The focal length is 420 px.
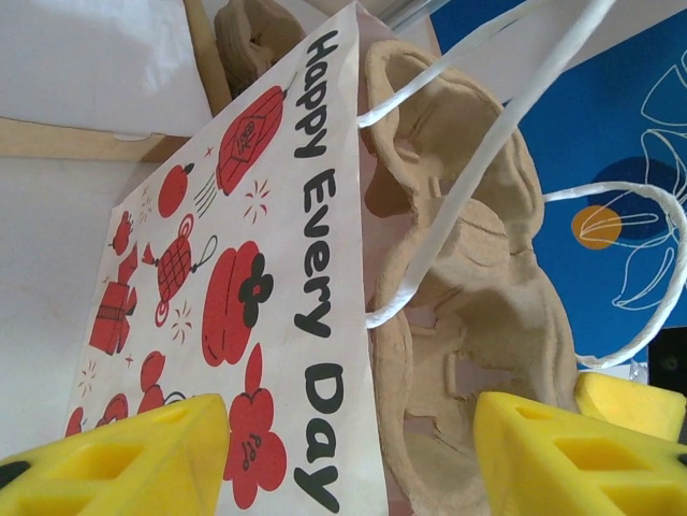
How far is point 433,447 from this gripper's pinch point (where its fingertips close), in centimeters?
9.0

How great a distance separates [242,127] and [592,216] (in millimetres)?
551

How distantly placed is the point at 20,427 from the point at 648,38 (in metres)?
0.769

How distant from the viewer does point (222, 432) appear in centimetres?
9.2

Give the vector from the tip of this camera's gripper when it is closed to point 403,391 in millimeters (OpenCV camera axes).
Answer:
(17, 7, 39)

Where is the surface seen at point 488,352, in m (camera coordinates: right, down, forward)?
(0.066, 0.043, 0.193)

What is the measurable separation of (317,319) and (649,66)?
635mm

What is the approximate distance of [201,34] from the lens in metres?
0.418

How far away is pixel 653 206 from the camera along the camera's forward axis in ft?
1.787

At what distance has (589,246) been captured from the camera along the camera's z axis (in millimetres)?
590

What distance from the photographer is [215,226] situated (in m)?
0.200

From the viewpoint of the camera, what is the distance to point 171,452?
0.068 m

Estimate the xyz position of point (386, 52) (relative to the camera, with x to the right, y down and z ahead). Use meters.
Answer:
(0.020, -0.095, 0.195)

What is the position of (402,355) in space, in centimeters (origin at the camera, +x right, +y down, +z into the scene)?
(1.9, 3.1, 13.6)

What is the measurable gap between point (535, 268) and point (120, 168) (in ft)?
1.109

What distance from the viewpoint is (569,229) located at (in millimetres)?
606

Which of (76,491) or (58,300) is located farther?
(58,300)

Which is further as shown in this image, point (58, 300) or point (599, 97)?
point (599, 97)

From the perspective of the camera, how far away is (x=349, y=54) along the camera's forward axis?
0.165 metres

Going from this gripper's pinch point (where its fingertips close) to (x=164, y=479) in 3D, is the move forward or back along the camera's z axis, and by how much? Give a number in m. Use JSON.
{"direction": "back", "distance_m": 0.029}

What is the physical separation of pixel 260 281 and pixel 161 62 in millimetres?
320

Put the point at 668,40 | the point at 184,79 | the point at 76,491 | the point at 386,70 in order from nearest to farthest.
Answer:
the point at 76,491 < the point at 386,70 < the point at 184,79 < the point at 668,40

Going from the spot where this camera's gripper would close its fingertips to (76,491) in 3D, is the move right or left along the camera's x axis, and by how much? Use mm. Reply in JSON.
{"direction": "left", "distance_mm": 39}

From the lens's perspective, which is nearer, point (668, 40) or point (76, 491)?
point (76, 491)

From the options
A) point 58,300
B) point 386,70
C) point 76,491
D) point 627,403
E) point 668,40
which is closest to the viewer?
point 76,491

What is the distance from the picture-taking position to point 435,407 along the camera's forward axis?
18.4 centimetres

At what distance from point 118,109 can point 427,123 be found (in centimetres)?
25.9
